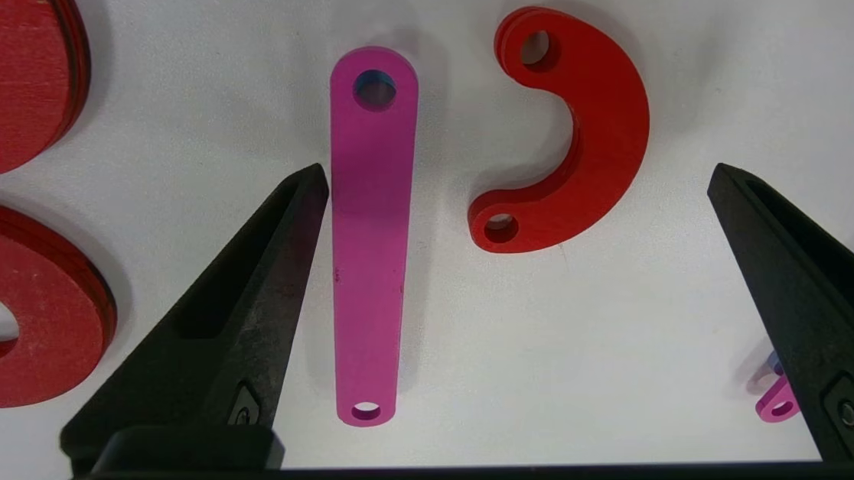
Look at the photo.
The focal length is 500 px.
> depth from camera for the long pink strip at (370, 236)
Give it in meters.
0.130 m.
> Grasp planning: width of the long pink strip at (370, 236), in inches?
0.8 in.
